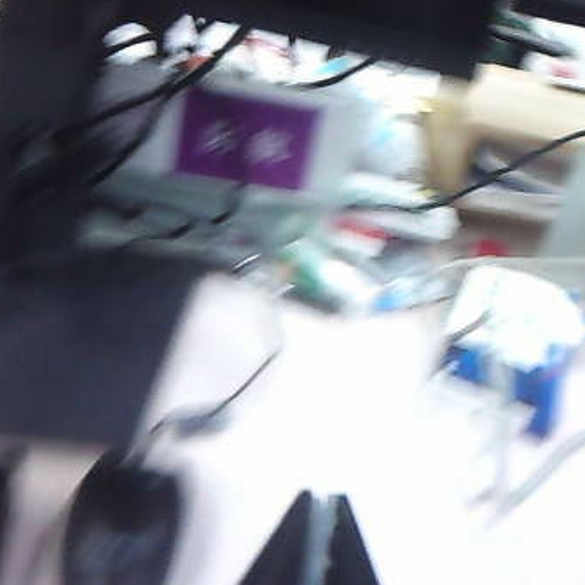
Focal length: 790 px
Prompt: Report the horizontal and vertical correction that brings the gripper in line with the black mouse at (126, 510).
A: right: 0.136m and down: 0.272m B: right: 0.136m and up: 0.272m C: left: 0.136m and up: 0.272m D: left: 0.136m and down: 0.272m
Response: D

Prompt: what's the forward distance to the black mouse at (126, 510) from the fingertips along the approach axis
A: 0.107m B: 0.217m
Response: B

